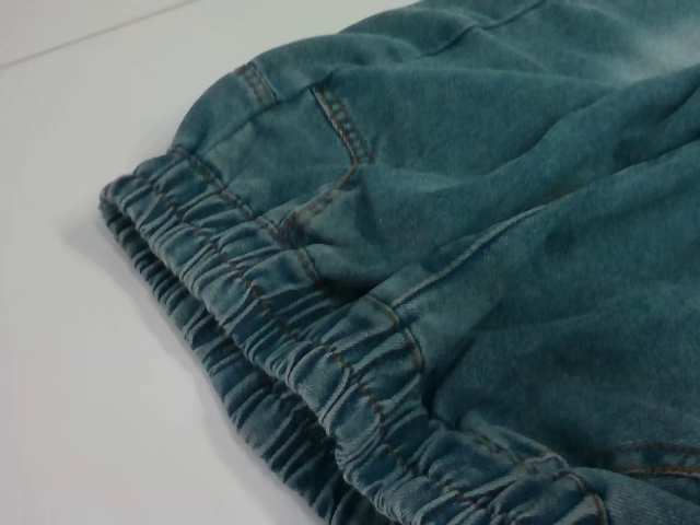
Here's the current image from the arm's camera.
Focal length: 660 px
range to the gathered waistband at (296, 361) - 8.7 inches
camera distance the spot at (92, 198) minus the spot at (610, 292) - 2.0 inches
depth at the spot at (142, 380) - 9.6 inches
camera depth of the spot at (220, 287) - 9.8 inches
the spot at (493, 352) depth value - 9.3 inches
